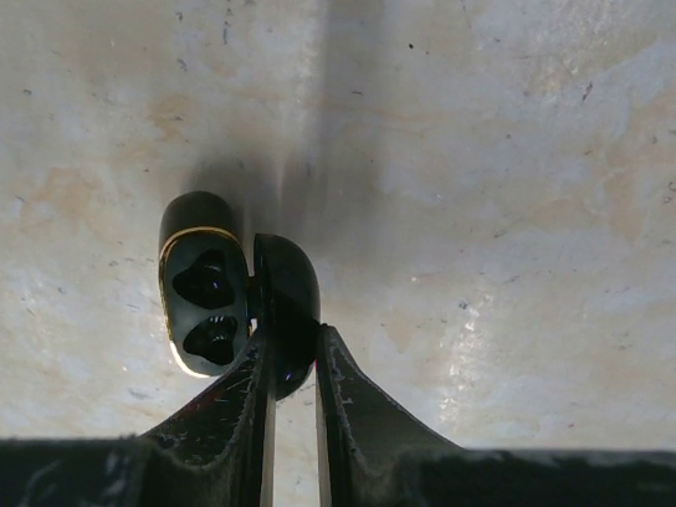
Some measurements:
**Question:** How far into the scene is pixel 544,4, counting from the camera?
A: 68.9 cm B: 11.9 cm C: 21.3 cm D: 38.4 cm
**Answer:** B

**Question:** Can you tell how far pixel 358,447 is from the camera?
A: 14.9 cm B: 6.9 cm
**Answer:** B

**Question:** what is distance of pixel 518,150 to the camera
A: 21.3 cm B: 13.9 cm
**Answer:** B

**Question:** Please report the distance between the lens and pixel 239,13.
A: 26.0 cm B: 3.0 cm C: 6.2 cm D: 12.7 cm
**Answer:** D

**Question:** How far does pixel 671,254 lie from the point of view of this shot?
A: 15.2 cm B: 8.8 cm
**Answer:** A

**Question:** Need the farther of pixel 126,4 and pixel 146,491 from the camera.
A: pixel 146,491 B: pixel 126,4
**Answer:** B

